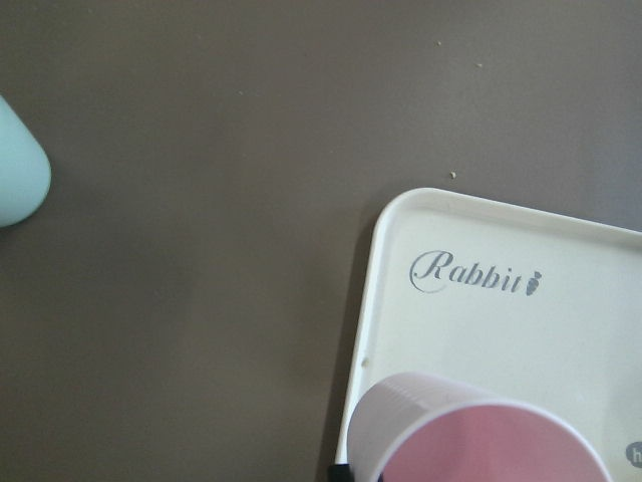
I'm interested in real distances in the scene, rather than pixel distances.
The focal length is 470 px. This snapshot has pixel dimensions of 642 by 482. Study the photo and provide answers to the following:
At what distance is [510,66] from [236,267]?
0.749 ft

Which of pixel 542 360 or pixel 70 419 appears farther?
pixel 542 360

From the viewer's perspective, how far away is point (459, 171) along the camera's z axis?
303mm

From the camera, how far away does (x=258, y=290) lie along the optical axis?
0.272 m

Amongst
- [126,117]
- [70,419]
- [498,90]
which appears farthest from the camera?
[498,90]

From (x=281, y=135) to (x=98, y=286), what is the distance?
137mm

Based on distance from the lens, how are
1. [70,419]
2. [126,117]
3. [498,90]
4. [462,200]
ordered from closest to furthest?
[70,419], [126,117], [462,200], [498,90]

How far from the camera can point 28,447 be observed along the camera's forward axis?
0.797 feet

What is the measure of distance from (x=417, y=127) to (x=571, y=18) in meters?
0.147

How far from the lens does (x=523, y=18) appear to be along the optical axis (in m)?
0.325

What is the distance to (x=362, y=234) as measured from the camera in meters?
0.287

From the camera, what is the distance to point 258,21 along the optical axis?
0.960 feet

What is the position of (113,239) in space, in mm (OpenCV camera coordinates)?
(-117, -2, 263)

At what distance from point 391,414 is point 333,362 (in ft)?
0.278

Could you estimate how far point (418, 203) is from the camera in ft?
0.954

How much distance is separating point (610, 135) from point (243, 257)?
0.266 meters

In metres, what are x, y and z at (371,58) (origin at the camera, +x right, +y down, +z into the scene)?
(0.032, -0.120, 0.302)

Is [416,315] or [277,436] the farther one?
[416,315]

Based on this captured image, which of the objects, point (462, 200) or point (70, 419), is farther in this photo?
point (462, 200)

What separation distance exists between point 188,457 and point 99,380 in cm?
6.4

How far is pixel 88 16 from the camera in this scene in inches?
10.85

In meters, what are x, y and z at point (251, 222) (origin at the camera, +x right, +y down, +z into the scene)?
(-0.042, -0.013, 0.277)

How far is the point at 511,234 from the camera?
0.302 m
